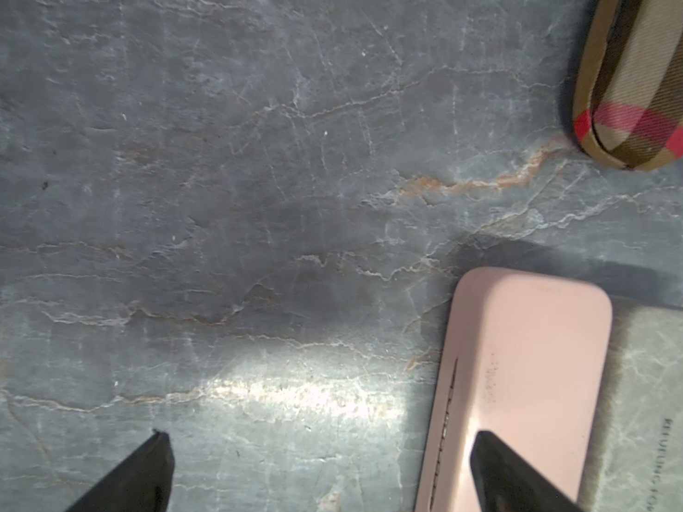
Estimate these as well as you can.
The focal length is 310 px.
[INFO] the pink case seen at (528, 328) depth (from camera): 5.5 inches
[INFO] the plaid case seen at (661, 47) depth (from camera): 5.2 inches
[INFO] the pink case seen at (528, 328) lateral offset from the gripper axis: right 3.8 inches
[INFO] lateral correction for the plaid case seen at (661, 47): right
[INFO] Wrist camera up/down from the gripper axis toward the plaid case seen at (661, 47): up
